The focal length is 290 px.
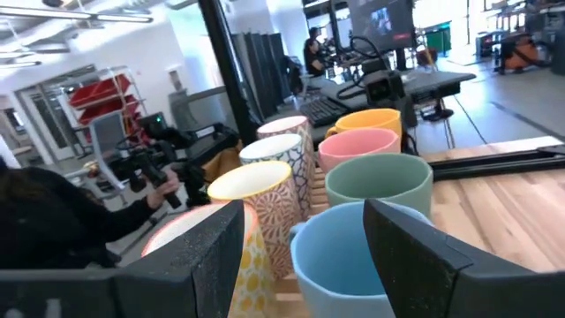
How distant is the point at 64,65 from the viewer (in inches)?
187.27

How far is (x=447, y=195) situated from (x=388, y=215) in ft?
2.113

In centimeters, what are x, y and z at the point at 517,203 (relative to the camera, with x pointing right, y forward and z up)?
(46.3, 54.7, -8.4)

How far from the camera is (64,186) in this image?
743 mm

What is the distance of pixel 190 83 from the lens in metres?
5.153

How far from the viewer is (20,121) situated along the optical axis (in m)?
4.429

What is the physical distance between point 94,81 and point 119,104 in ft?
2.304

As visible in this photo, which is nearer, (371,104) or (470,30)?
(371,104)

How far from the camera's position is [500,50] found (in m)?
4.753

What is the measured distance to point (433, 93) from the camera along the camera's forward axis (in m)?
1.026

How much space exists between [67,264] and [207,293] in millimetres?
787

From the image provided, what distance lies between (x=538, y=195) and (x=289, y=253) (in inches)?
22.22

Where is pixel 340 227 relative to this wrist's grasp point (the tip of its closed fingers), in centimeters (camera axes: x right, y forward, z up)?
(3.4, 10.2, -3.1)

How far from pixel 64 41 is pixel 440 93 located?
229.71 inches

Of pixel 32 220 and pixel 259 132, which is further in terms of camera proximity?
pixel 32 220

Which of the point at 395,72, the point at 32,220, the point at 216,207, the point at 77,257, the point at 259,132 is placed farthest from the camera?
the point at 77,257

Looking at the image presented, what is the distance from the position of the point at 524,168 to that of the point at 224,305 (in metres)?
0.803

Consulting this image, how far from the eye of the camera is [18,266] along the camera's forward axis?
577mm

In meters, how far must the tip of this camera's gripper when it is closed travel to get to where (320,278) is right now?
0.116

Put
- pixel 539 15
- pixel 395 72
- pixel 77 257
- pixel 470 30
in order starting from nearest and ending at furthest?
pixel 395 72 → pixel 77 257 → pixel 539 15 → pixel 470 30

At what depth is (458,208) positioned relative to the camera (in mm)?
582

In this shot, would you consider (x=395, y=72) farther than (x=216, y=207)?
Yes

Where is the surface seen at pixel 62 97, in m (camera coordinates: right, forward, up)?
(-3.636, 4.686, 1.048)

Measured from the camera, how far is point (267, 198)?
0.841 ft

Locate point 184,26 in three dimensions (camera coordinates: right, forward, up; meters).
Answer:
(-1.687, 4.949, 2.354)

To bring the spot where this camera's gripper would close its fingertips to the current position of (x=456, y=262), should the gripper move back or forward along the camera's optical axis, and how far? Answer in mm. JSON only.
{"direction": "back", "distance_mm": 49}

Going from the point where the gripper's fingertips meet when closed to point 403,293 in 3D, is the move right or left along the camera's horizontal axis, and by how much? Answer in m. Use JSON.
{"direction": "right", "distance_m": 0.024}
